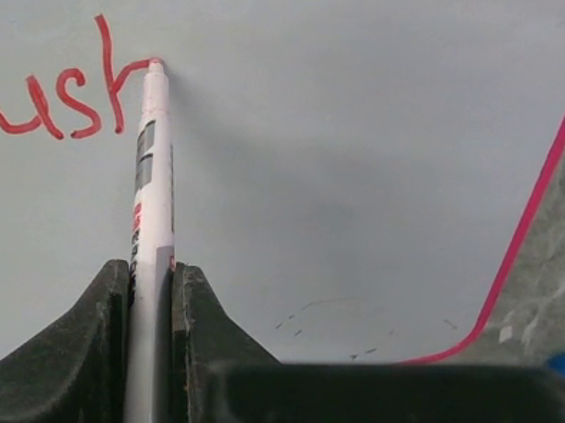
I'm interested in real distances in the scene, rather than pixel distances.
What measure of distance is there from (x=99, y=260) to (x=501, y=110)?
17.2 centimetres

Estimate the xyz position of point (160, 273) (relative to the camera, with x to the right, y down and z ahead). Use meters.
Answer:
(-0.027, 0.014, 0.135)

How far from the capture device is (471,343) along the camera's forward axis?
0.409m

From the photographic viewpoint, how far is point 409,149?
10.26 inches

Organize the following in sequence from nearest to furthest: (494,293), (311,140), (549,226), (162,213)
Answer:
(162,213), (311,140), (494,293), (549,226)

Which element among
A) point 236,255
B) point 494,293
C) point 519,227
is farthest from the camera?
point 494,293

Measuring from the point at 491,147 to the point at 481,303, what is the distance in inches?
4.47

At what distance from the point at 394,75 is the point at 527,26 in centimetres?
5.0

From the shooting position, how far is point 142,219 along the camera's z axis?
148mm

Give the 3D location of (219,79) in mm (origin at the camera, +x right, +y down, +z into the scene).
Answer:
(-22, -45, 208)

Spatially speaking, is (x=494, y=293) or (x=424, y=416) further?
(x=494, y=293)

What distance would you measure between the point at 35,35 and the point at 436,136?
0.528 ft

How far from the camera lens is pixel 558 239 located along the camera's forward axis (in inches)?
17.41

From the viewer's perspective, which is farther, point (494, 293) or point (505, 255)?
point (494, 293)

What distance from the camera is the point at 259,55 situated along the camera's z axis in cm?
20.7

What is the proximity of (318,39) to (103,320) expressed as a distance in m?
0.138

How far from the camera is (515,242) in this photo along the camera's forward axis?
32.8 centimetres

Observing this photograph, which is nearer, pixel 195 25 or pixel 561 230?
pixel 195 25

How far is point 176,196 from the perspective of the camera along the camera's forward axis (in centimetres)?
23.6

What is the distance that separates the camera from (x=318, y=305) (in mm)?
311

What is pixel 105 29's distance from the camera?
0.182 meters

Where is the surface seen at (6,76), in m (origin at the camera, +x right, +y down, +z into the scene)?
(-0.086, -0.042, 0.181)

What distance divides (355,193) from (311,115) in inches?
1.95
